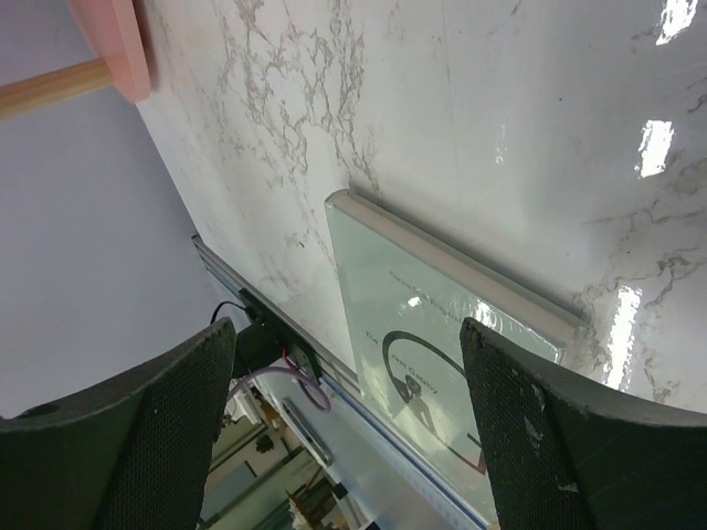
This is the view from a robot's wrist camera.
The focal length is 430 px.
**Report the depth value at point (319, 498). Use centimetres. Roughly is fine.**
500 centimetres

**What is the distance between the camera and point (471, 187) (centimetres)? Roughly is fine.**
18 centimetres

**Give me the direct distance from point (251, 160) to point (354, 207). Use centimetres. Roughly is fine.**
16 centimetres

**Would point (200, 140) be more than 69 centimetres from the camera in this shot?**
no

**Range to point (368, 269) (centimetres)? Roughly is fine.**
25 centimetres

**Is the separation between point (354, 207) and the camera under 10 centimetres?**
no

